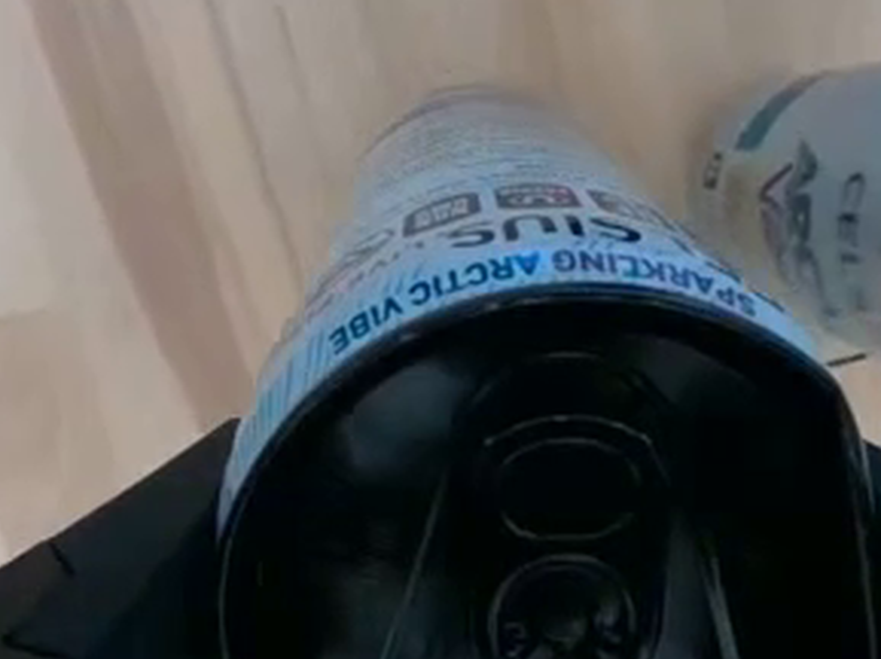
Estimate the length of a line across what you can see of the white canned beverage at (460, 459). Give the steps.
Actual size ≈ 5.0 cm
Opposite edges: (233, 459), (861, 459)
Size in pixels = 861 − 233 = 628 px
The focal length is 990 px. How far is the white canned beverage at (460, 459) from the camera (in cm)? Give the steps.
Depth = focal length × actual size ÷ size in pixels = 990 × 5.0 ÷ 628 = 7.9 cm
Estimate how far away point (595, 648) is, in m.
0.080
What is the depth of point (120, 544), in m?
0.074
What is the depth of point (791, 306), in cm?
19.8
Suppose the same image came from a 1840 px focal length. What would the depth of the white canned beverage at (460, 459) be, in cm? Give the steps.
Depth = focal length × actual size ÷ size in pixels = 1840 × 5.0 ÷ 628 = 14.6 cm
